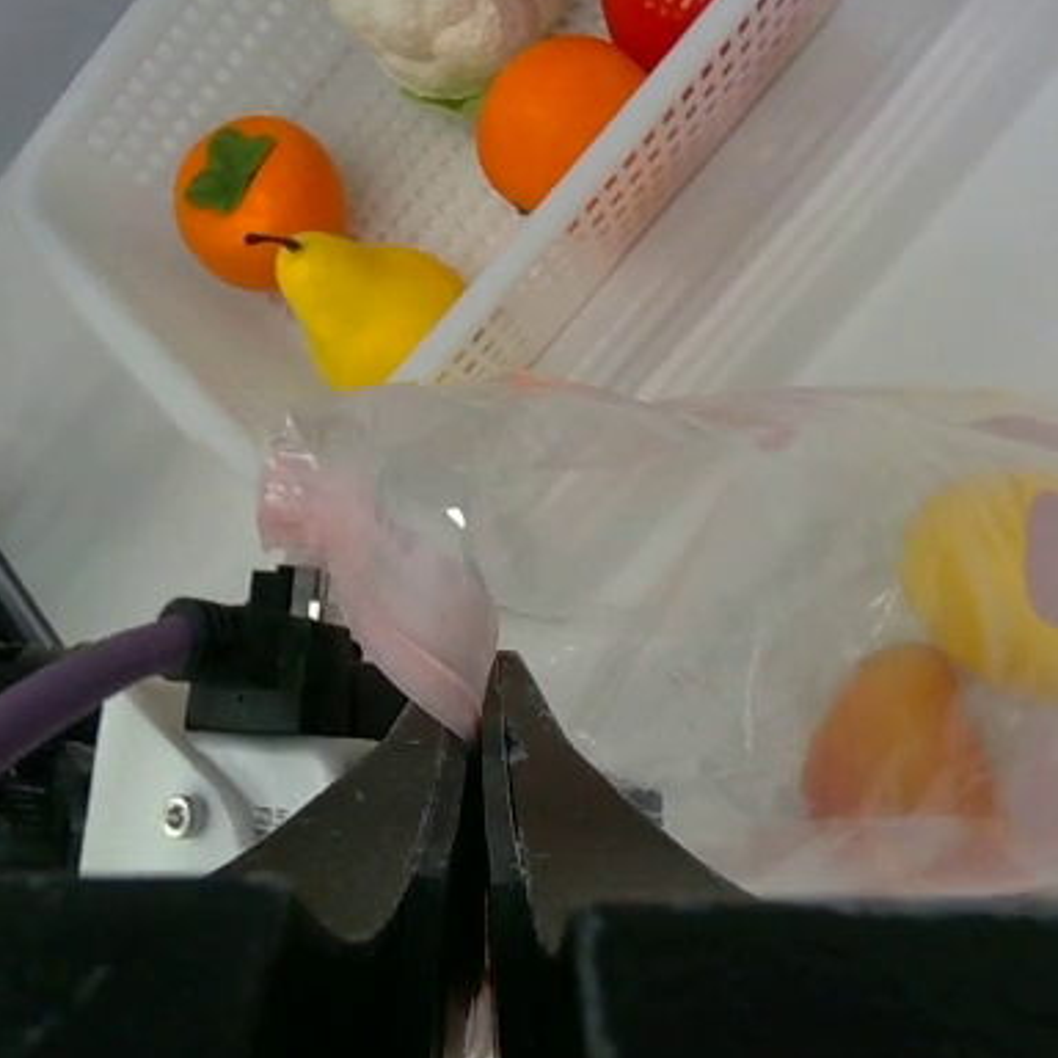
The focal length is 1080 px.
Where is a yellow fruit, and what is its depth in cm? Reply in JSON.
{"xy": [1042, 579], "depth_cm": 32.1}
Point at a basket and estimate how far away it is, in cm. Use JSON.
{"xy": [227, 37], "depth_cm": 51.9}
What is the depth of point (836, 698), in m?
0.322
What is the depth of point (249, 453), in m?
0.389
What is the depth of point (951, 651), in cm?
32.2
